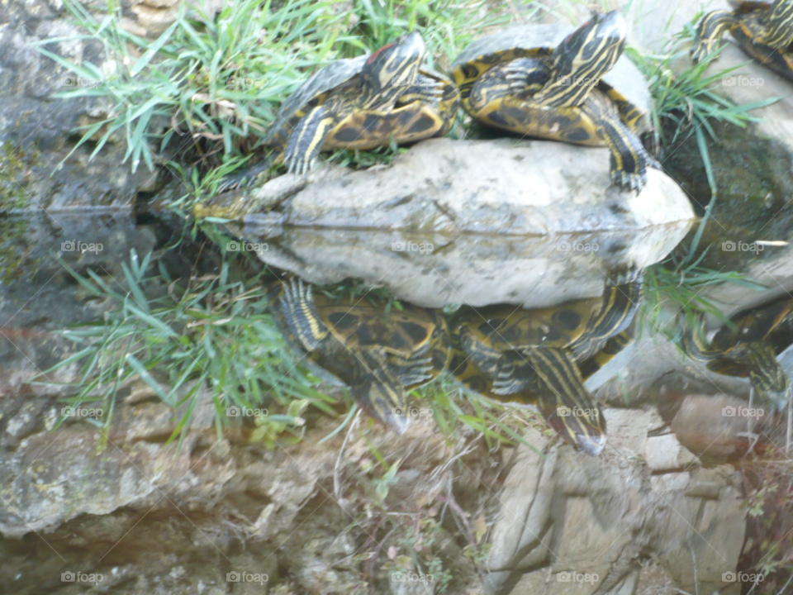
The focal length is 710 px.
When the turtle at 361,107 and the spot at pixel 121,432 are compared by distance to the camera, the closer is the spot at pixel 121,432.
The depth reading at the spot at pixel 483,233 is 71.1 cm.
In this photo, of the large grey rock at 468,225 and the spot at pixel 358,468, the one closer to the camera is the spot at pixel 358,468.
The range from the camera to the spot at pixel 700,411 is 38.4 cm.
